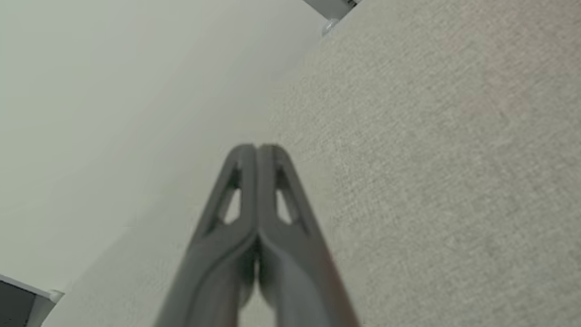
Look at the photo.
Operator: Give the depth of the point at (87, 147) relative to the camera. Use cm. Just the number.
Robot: 89.0
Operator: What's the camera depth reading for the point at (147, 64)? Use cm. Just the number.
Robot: 76.9
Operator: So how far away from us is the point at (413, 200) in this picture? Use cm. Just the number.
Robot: 24.0
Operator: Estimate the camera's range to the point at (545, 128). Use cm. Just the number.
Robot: 20.5
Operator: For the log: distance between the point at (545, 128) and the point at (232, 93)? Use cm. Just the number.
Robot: 64.8
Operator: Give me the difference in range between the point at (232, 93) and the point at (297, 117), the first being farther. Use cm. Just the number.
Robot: 43.3
